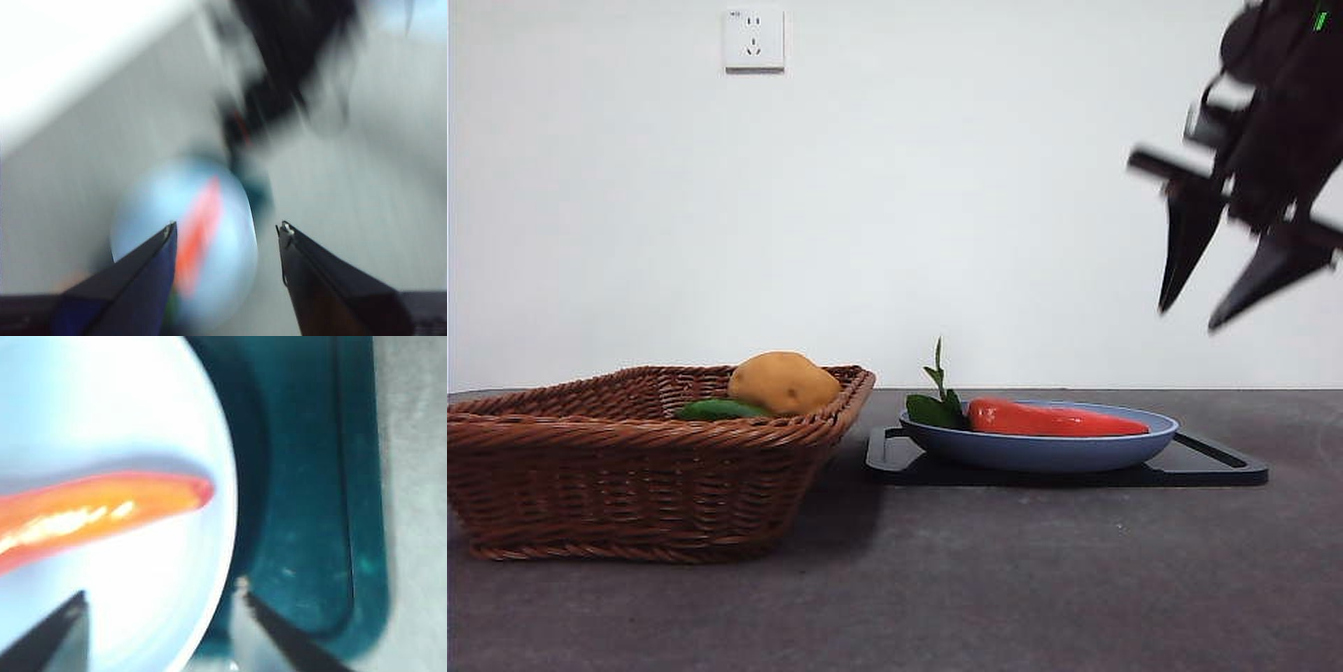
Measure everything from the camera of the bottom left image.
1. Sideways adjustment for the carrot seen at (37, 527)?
1.9 inches left
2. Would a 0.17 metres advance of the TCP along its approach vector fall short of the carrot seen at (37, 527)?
no
